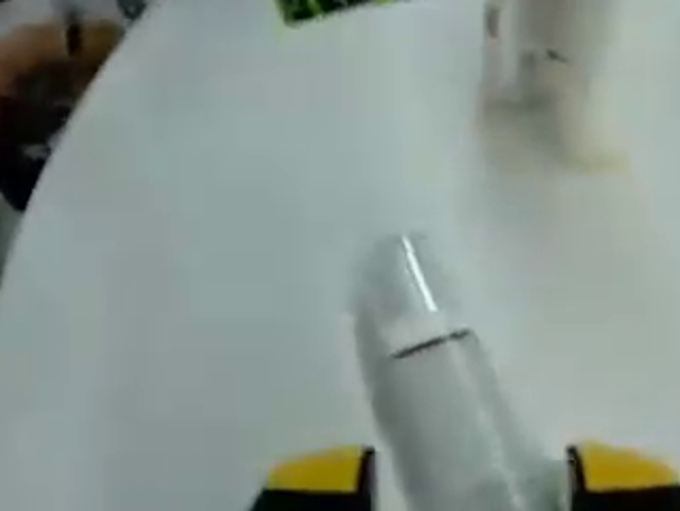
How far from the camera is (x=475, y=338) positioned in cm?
14.4

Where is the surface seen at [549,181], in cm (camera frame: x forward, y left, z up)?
(17.9, -9.2, 3.4)

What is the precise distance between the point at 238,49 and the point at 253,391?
268mm

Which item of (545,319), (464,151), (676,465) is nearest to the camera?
(676,465)

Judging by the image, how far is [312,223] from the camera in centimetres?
19.1

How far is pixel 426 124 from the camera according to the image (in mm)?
216

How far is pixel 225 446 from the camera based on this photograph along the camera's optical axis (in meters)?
0.141

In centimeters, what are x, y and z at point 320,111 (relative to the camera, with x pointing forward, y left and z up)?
(24.0, 1.4, 7.9)

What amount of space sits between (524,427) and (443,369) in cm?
3.7

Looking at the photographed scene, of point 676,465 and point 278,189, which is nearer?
point 676,465

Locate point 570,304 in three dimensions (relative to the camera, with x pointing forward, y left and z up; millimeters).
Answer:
(143, -82, -18)

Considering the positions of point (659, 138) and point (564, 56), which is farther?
point (659, 138)

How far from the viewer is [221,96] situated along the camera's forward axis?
0.905 ft

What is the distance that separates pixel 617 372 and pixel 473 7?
29.7cm

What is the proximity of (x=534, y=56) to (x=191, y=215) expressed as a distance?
18.4 cm

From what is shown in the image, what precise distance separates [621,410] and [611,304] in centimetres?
4.2

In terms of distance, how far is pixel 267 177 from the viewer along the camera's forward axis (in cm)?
21.5

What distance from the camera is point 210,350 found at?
16.5 cm

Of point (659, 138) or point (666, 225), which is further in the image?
point (659, 138)

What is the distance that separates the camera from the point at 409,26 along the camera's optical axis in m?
0.291

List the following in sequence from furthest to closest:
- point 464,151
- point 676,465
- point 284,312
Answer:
1. point 464,151
2. point 284,312
3. point 676,465

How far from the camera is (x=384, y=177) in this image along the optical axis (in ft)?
0.653

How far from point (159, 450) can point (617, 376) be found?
165 mm
